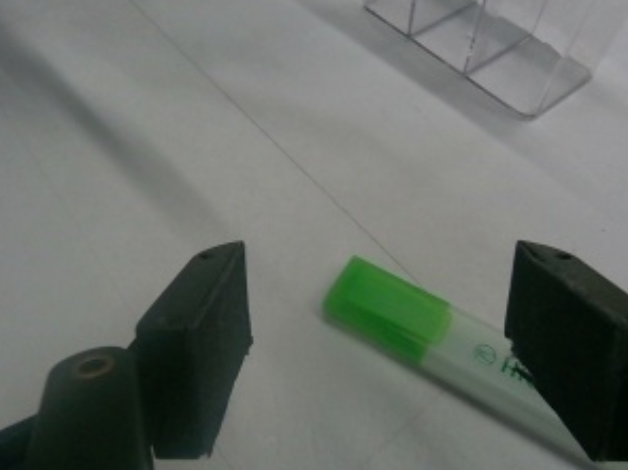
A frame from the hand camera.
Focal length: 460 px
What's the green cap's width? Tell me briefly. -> Somewhere near 23 millimetres.
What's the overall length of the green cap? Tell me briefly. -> 40 millimetres, roughly.
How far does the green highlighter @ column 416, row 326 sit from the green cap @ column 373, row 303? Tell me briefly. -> Estimated: 16 millimetres.
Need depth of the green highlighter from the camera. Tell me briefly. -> It's about 156 millimetres away.
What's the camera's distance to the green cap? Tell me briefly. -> Roughly 160 millimetres from the viewpoint.
